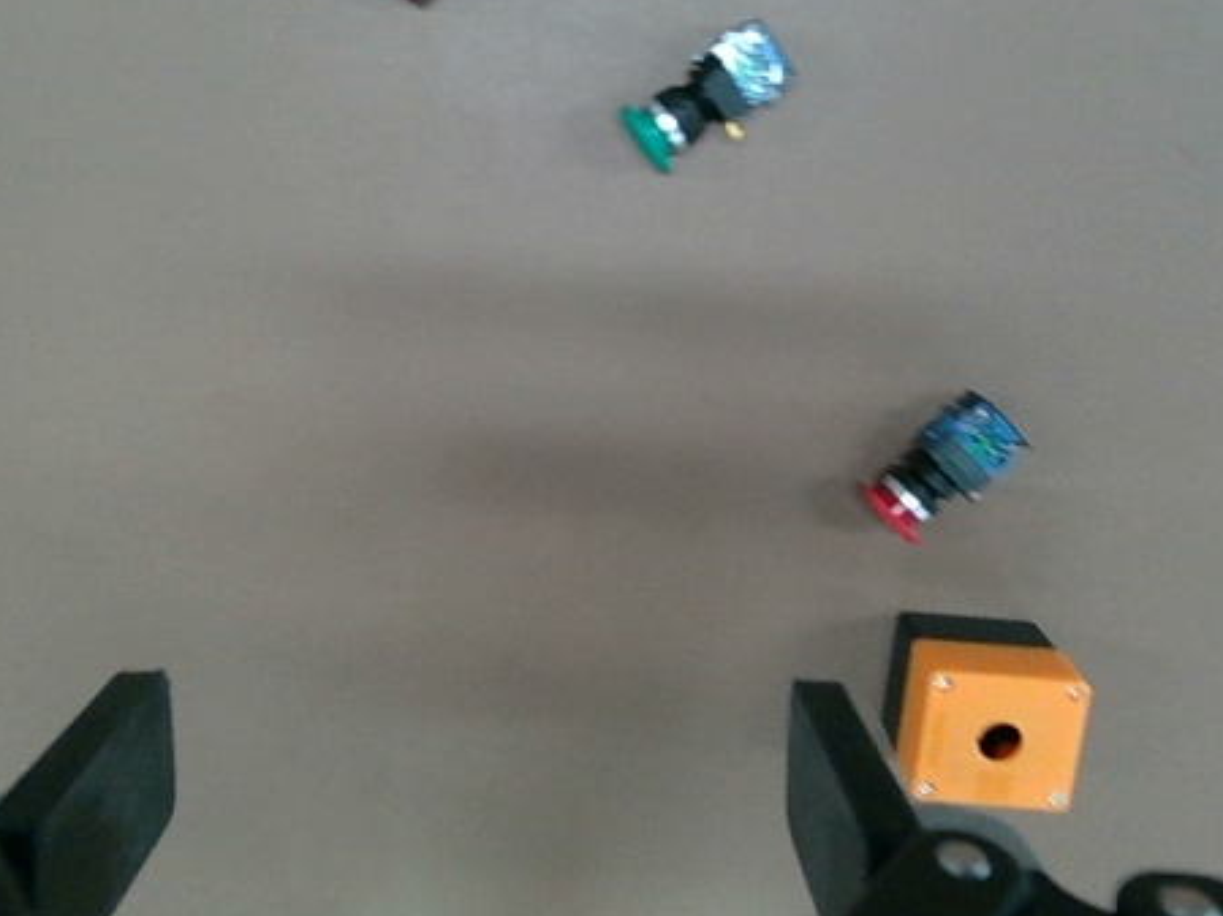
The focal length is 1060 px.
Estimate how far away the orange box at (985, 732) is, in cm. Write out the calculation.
True span ≈ 9.1 cm
Opposite edges: (980, 802), (995, 621)
Span in the image = √((995 - 980)² + (802 - 621)²) = 182 px
Distance = focal length × true span / span in the image = 1060 × 9.1 / 182 = 53.0 cm
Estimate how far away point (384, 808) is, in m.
0.605
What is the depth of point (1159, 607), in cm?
55.8
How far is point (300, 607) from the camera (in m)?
0.582
